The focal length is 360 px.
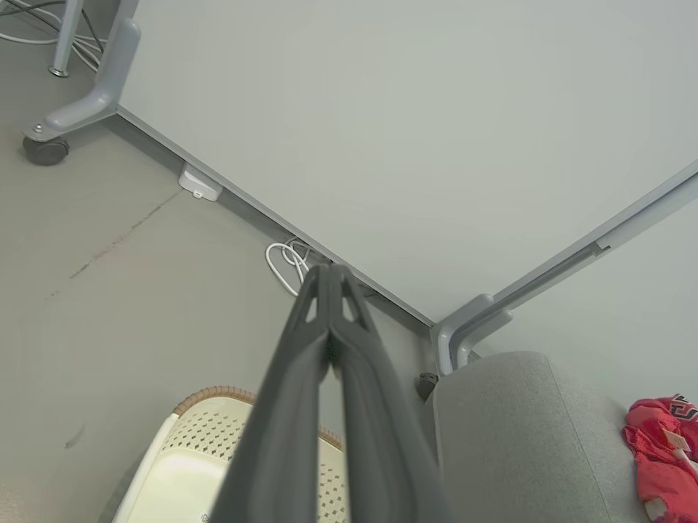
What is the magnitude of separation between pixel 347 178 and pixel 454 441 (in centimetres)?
52.4

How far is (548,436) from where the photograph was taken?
49.4 cm

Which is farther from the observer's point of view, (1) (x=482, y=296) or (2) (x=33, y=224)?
(1) (x=482, y=296)

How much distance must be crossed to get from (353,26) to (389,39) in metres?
0.063

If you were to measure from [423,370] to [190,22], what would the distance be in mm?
915

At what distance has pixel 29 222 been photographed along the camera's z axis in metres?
0.513

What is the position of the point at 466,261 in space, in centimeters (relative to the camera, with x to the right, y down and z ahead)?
(27.3, -0.1, 83.3)

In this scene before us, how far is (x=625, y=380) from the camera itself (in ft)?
3.289

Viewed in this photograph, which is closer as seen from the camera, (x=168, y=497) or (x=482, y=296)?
(x=168, y=497)

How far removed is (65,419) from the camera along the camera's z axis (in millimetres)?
406

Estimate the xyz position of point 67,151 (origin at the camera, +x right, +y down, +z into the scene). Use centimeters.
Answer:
(-50.2, -19.7, 60.2)

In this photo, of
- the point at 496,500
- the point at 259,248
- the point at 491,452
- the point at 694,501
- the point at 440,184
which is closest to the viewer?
the point at 694,501

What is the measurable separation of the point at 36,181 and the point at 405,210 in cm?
67.8

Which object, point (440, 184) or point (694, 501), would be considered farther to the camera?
point (440, 184)

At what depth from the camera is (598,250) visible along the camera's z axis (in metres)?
0.776

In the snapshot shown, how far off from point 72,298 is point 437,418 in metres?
0.625

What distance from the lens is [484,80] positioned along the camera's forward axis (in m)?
0.606

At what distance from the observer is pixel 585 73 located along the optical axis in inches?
22.96

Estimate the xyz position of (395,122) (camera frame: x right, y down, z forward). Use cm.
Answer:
(8.7, -26.1, 66.2)

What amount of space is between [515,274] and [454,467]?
1.516ft

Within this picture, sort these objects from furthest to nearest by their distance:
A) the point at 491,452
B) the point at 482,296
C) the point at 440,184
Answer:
the point at 482,296
the point at 440,184
the point at 491,452

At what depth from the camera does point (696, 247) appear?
0.738 m

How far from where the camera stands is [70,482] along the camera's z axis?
374 millimetres
